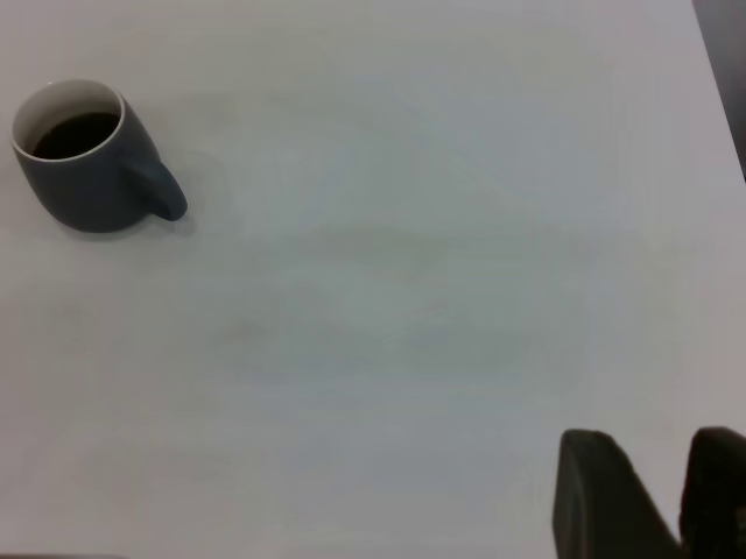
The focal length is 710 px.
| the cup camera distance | 52.2 cm |
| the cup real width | 9.6 cm |
